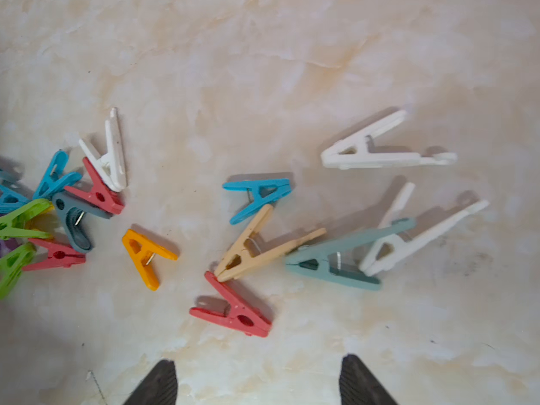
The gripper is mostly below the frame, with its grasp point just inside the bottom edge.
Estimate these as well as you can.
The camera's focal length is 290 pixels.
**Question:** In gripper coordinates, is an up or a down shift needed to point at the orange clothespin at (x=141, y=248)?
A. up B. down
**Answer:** B

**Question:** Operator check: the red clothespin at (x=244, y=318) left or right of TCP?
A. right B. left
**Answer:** B

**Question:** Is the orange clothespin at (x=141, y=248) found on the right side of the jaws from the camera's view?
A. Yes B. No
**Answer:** B

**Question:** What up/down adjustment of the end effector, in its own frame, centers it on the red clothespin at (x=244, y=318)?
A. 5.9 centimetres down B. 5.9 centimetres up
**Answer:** A

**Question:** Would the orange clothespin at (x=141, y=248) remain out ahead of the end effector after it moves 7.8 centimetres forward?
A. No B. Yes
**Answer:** B

